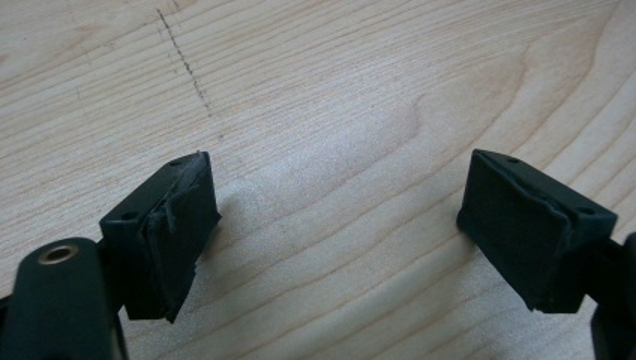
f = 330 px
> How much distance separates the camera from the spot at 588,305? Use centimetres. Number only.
9.0
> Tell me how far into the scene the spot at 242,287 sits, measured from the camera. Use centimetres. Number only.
9.5
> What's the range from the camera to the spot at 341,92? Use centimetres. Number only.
12.5
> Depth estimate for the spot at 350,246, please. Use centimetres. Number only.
10.0
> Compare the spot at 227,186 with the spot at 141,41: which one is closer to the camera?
spot at 227,186
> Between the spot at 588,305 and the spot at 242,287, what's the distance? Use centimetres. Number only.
9.8
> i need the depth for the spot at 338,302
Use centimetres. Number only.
9.3
